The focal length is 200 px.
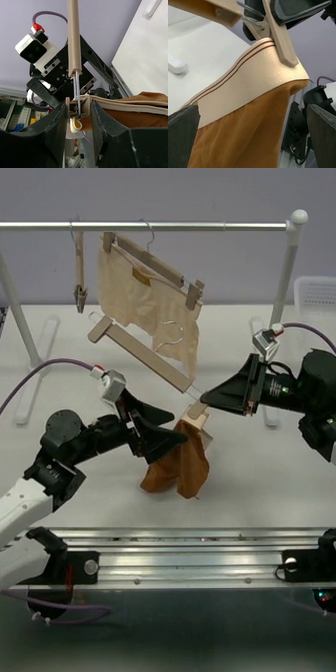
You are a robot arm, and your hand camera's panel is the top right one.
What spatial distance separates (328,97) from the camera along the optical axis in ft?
1.552

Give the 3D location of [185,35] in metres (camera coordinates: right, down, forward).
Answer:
(-0.200, -0.146, 0.597)

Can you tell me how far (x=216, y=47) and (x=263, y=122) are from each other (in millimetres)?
528

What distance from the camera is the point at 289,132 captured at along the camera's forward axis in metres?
0.543

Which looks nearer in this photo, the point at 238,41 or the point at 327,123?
the point at 327,123

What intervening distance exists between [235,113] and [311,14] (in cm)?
11.3

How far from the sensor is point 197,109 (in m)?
0.150

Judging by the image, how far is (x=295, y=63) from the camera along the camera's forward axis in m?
0.138

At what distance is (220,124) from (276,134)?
45 mm

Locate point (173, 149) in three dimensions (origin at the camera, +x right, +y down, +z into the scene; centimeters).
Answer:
(-4.3, 3.6, 10.8)

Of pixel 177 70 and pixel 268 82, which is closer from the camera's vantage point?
pixel 268 82

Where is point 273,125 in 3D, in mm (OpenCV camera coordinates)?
(16, 31, 147)

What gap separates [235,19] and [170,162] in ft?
0.287

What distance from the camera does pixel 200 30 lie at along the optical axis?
25.62 inches

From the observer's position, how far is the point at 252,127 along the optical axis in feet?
0.476

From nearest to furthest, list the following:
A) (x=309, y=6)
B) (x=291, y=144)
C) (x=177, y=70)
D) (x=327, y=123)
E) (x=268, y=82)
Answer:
(x=327, y=123) → (x=268, y=82) → (x=309, y=6) → (x=177, y=70) → (x=291, y=144)

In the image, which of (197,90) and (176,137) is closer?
(176,137)

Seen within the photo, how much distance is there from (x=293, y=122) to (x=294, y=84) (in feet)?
1.475

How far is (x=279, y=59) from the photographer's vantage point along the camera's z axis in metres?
0.136

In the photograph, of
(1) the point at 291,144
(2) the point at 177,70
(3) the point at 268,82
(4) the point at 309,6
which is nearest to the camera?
(3) the point at 268,82

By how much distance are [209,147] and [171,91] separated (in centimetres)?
31.8

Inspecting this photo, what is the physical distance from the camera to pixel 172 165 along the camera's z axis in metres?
0.107

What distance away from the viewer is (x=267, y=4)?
0.146m
